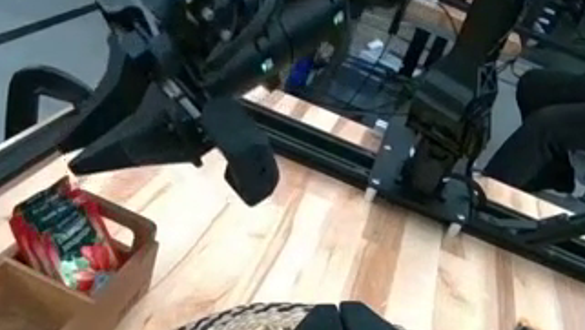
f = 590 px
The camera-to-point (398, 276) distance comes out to 59.1 centimeters.
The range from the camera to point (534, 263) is 70.2 centimeters.
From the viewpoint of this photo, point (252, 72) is 37.0 centimeters away.
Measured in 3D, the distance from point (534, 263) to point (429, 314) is 22.2 centimeters.
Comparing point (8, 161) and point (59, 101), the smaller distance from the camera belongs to point (8, 161).
